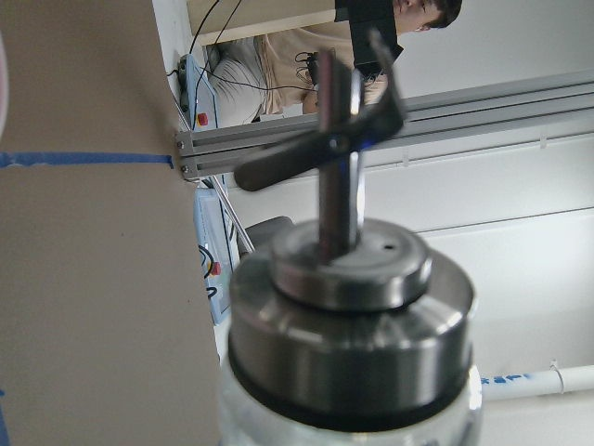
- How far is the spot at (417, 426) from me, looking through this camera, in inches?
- About 6.2 inches.
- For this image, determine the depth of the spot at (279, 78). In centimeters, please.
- Depth: 161.4 centimeters.
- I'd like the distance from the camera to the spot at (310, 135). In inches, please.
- About 6.3 inches from the camera.
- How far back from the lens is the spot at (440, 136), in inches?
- Around 22.3 inches.
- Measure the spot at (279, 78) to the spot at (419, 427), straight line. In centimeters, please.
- About 158.3 centimeters.
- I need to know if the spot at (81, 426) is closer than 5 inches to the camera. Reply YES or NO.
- NO
